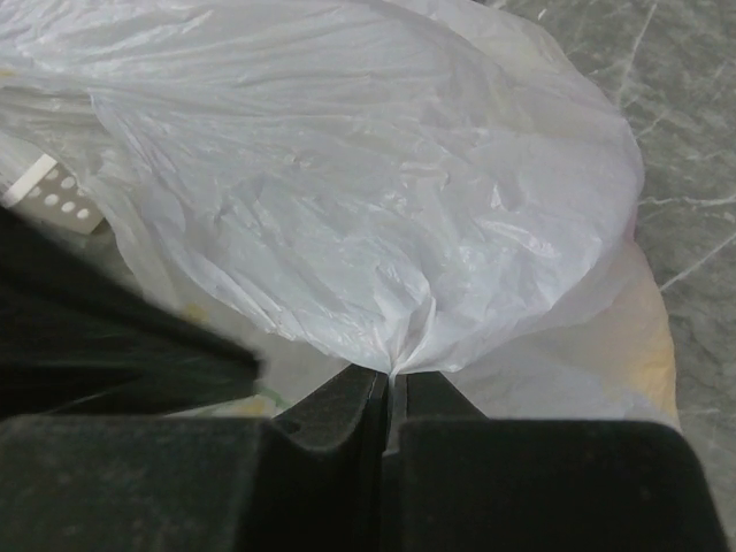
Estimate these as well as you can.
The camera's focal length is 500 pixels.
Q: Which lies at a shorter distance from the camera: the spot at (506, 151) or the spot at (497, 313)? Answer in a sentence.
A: Of the spot at (506, 151) and the spot at (497, 313), the lower depth value goes to the spot at (497, 313).
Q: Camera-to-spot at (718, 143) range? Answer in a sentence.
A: Looking through the camera, the spot at (718, 143) is about 33.8 cm away.
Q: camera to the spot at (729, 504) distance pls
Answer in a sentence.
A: The distance between the lens and the spot at (729, 504) is 29.0 cm.
